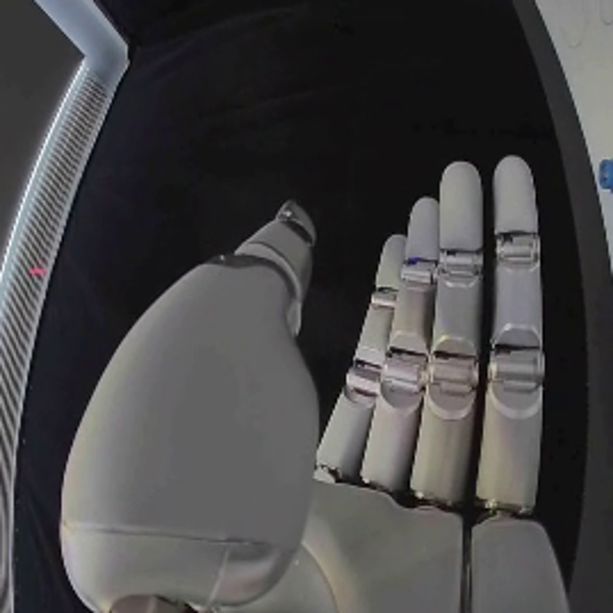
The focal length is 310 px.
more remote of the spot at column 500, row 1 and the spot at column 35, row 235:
The spot at column 35, row 235
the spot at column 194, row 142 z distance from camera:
87.8 centimetres
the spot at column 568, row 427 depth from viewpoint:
40.4 centimetres
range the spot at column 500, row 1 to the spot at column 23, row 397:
202.4 centimetres
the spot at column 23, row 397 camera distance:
92.0 centimetres
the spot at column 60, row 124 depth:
105.2 centimetres
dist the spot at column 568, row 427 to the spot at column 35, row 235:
171.7 centimetres
